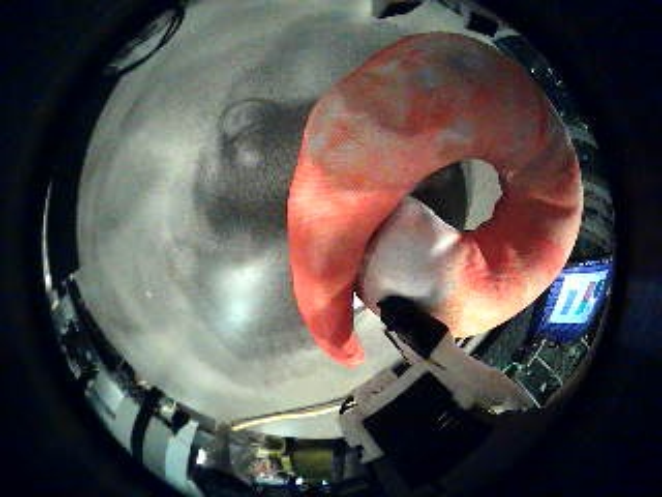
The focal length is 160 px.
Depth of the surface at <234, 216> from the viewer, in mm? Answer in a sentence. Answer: The surface at <234, 216> sits about 63 mm away.
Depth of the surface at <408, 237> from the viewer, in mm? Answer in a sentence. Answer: The surface at <408, 237> sits about 50 mm away.
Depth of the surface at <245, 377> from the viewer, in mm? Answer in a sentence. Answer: The surface at <245, 377> sits about 87 mm away.
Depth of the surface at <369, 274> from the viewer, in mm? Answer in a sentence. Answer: The surface at <369, 274> sits about 60 mm away.
